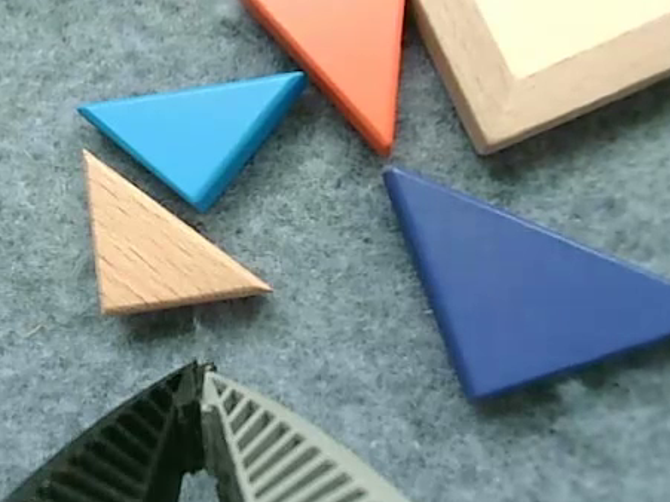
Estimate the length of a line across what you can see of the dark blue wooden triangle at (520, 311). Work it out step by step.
True size ≈ 3.2 cm
Opposite edges: (485, 398), (553, 234)
Size in the image = √((553 - 485)² + (398 - 234)²) = 178 px
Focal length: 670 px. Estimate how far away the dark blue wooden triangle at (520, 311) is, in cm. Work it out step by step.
Depth = focal length · true size / size in the image = 670 · 3.2 / 178 = 12.0 cm
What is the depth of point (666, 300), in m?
0.12
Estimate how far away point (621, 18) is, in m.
0.13
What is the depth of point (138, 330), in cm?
14.2
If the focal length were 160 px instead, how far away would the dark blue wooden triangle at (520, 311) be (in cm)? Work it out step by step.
Depth = focal length · true size / size in the image = 160 · 3.2 / 178 = 2.9 cm
